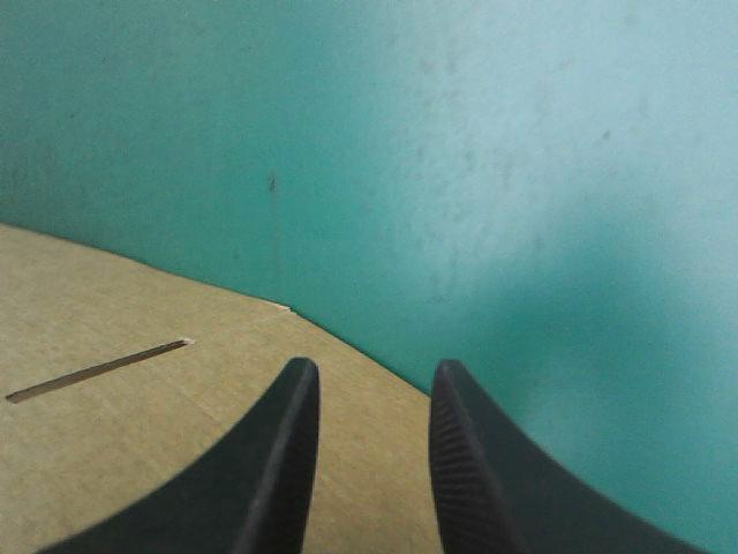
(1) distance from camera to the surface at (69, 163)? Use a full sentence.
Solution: As far as I can tell, the surface at (69, 163) is 29.0 cm from the camera.
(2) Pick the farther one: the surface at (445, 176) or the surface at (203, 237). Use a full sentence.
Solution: Checking the surface at (445, 176) against the surface at (203, 237), the farther from the camera turns out to be the surface at (203, 237).
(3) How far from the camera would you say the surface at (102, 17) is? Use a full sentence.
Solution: The estimated depth of the surface at (102, 17) from the camera is 27.6 cm.
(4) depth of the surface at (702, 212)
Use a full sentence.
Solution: The distance from the camera to the surface at (702, 212) is 18.4 cm.
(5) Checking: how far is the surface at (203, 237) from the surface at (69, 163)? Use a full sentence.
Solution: The segment joining the surface at (203, 237) and the surface at (69, 163) has a length of 8.9 cm.
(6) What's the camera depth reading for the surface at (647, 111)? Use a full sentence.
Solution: From the viewpoint of this photo, the surface at (647, 111) is 18.9 cm away.
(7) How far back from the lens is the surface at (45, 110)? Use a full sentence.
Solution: The distance between the camera and the surface at (45, 110) comes out to 29.4 cm.
